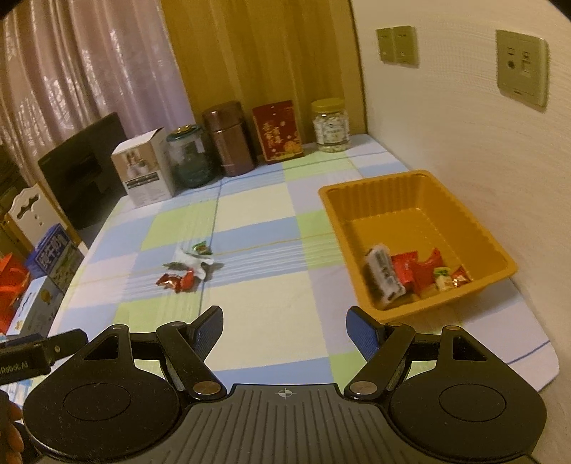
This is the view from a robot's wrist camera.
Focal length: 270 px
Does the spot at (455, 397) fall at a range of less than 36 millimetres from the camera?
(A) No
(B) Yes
(A)
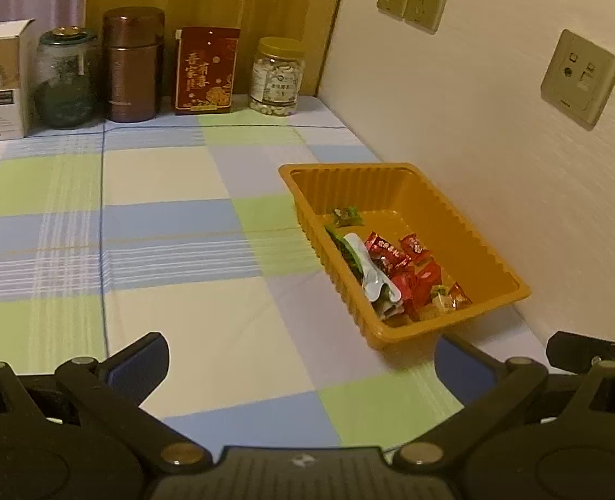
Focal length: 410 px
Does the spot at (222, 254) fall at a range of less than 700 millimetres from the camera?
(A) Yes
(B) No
(A)
